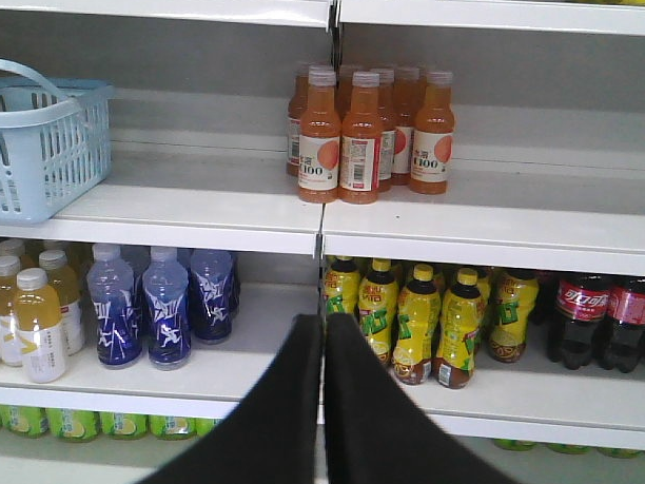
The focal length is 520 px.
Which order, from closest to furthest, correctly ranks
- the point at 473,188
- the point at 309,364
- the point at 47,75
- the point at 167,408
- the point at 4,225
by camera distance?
the point at 309,364 → the point at 4,225 → the point at 167,408 → the point at 473,188 → the point at 47,75

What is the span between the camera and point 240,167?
96.3cm

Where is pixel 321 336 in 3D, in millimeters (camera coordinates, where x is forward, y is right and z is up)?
(104, 0, -19)

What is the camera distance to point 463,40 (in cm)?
92.9

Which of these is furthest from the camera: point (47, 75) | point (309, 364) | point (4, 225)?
point (47, 75)

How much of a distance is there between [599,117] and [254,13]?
692 millimetres

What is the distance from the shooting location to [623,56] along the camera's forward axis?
916mm

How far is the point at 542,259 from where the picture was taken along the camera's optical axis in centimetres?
70.8

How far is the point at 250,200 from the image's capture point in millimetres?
814

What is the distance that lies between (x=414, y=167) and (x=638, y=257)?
0.349 meters

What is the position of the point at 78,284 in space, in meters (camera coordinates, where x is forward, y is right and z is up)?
(0.926, -0.428, -0.074)

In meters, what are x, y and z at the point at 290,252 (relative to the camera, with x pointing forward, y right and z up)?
(0.729, -0.045, -0.015)

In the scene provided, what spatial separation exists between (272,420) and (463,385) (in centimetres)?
87.0

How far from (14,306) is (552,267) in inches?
30.96

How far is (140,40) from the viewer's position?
95.6 cm

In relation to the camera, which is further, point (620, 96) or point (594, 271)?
point (620, 96)

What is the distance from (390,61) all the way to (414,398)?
1.960 ft

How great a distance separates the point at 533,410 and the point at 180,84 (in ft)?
2.757

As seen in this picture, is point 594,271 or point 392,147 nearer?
point 594,271

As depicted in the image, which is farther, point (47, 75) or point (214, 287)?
point (47, 75)

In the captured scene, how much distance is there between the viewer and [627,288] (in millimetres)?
876

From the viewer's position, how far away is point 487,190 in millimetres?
904

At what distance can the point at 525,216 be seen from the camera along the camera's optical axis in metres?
0.799
